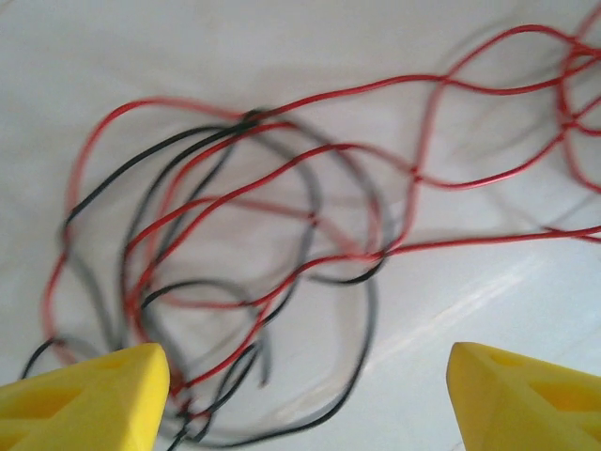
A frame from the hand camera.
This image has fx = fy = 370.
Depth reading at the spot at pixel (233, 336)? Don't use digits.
twenty-one centimetres
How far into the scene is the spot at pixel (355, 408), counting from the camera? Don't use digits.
twenty-one centimetres
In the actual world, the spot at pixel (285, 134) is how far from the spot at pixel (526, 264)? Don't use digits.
fifteen centimetres
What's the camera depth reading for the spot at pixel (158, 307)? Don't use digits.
twenty-one centimetres
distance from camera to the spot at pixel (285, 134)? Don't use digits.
twenty centimetres
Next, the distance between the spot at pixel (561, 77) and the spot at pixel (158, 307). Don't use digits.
twenty-six centimetres
